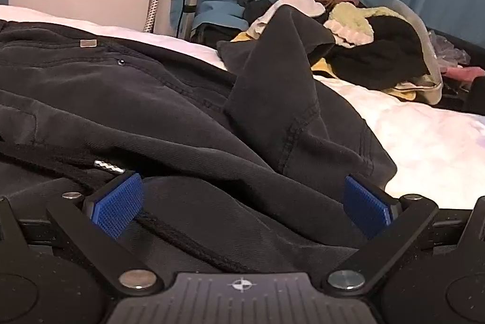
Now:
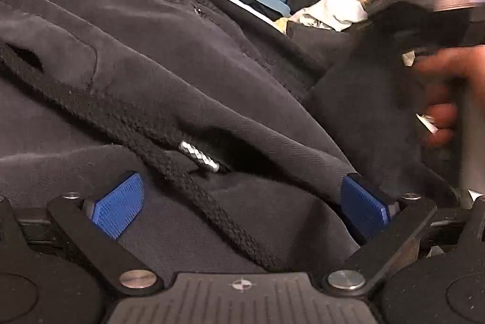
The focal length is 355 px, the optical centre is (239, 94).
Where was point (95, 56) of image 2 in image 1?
[34, 120]
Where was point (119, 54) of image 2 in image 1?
[49, 115]
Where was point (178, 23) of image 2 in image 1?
[99, 78]
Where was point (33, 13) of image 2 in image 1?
out of view
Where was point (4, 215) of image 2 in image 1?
on the gripper
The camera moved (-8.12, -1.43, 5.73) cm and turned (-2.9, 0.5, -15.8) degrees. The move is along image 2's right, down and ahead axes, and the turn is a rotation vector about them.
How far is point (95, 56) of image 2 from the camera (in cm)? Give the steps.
Same point in image 1: (34, 120)
Lens distortion: too large to triangulate
Depth ≈ 19.2 cm
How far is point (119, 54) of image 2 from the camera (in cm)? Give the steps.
Same point in image 1: (49, 115)
Lens distortion: too large to triangulate
Depth ≈ 19.2 cm
